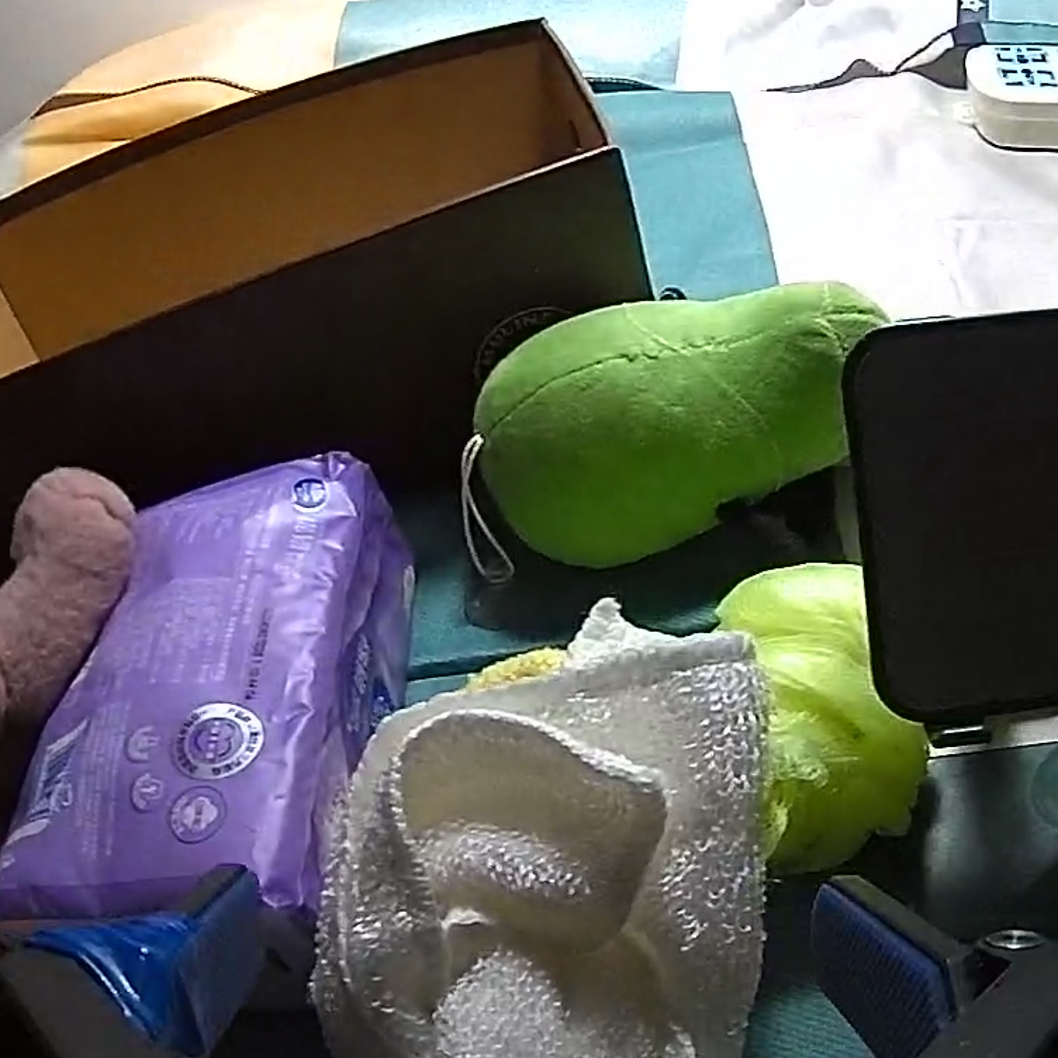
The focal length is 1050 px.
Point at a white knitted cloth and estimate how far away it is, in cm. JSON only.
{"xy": [550, 860], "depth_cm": 19.3}
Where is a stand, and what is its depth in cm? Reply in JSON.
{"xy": [1008, 508], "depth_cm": 20.4}
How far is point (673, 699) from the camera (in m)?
0.196
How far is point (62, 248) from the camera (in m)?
0.490
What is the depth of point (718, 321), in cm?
30.6
